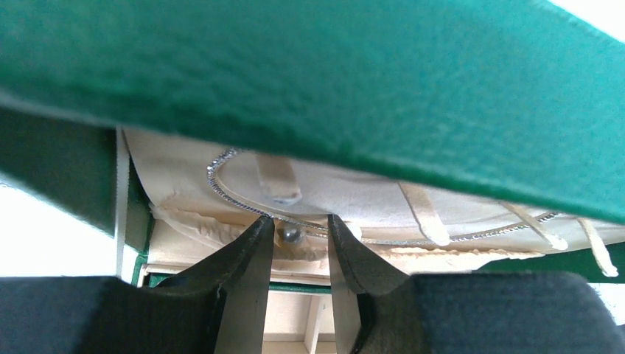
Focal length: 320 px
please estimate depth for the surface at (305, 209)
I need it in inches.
5.0 inches
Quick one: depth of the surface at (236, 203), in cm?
12.0 centimeters
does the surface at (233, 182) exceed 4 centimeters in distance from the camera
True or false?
true
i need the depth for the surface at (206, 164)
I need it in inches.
3.5 inches
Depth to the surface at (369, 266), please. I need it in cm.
8.5 centimeters
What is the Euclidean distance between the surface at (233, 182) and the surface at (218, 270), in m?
0.031 meters
